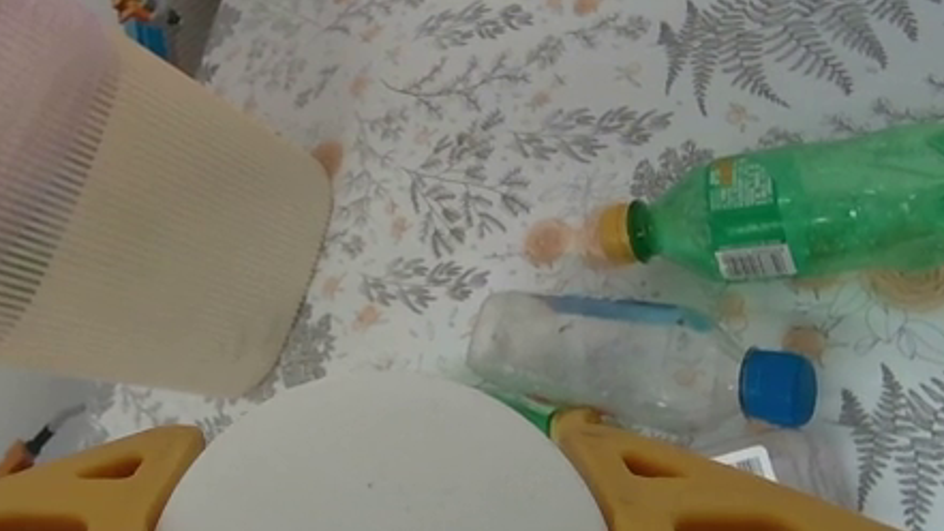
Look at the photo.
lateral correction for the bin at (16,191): left
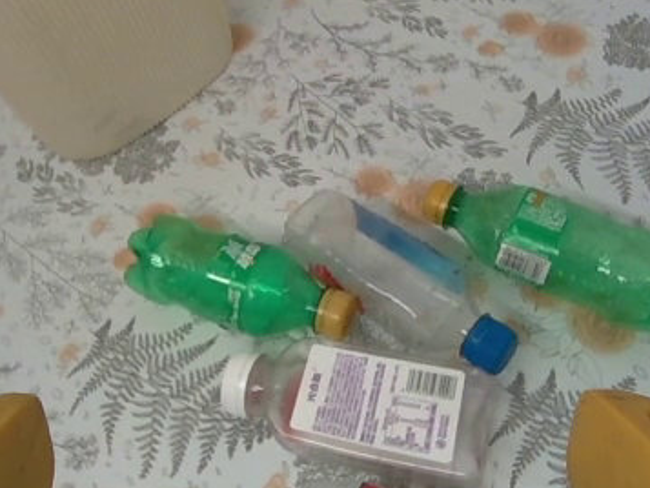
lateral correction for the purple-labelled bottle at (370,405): right
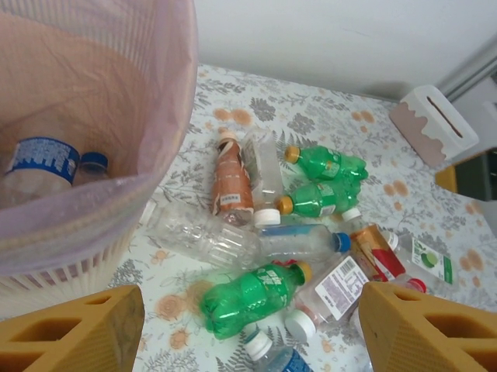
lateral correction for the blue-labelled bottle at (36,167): left
